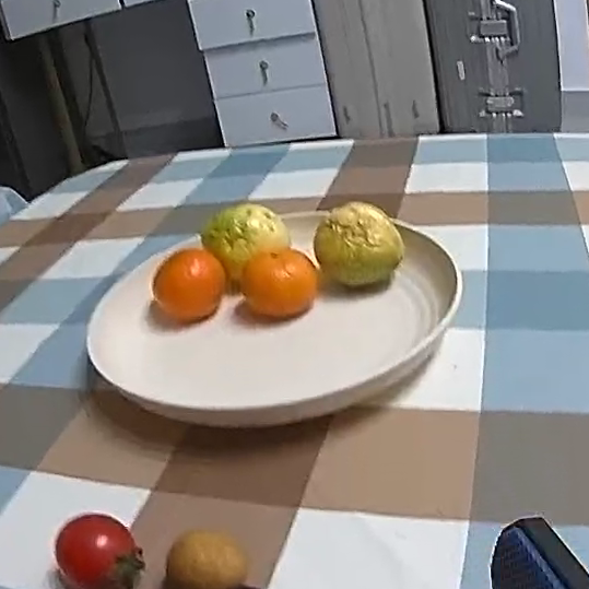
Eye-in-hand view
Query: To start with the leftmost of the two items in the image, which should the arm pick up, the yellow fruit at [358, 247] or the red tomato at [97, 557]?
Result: The red tomato.
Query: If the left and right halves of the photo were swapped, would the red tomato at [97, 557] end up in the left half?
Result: No.
